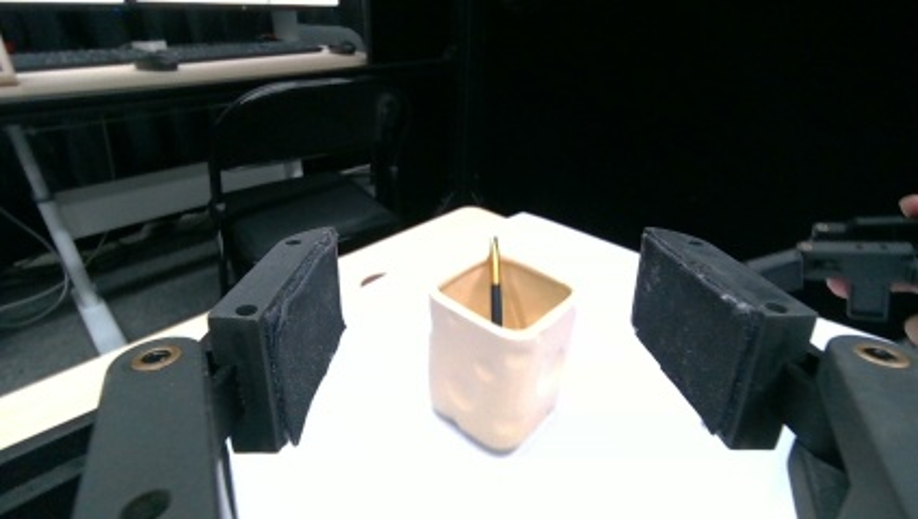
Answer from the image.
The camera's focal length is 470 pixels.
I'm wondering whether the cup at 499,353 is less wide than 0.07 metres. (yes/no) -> no
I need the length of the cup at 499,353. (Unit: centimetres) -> 13.5 centimetres
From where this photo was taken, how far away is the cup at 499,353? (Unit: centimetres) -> 27.7 centimetres
